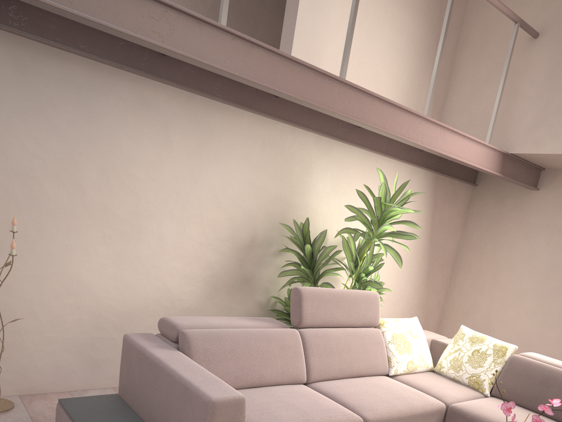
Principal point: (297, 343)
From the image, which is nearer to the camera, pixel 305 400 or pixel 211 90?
pixel 305 400

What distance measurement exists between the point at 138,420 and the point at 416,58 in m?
4.03

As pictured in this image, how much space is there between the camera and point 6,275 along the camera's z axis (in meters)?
2.75

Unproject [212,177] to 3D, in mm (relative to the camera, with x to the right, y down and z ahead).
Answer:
(-602, -1178, 3517)

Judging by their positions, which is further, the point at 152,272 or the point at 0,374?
the point at 152,272

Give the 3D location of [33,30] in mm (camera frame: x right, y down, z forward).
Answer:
(-1398, -1655, 2628)

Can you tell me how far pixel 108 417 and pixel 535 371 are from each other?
2.75m

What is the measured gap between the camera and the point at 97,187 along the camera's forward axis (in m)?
3.07

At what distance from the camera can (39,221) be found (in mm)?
2925

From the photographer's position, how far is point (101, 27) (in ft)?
7.30

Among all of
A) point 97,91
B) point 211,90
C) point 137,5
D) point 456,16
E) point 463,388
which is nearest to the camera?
point 137,5

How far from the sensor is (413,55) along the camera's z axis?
447 centimetres

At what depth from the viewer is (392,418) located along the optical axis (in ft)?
9.45

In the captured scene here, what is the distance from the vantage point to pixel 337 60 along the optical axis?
157 inches

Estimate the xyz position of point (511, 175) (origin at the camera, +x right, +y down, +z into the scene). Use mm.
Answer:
(1959, -1551, 4568)

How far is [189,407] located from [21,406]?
1.45m

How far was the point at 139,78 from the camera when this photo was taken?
303cm

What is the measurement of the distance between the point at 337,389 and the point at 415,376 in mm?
858

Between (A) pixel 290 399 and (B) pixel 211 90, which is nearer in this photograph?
(A) pixel 290 399

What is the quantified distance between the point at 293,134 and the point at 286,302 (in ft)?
4.24

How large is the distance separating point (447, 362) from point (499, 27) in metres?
3.13

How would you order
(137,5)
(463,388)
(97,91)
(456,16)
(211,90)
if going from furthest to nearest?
(456,16), (463,388), (211,90), (97,91), (137,5)

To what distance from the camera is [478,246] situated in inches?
213
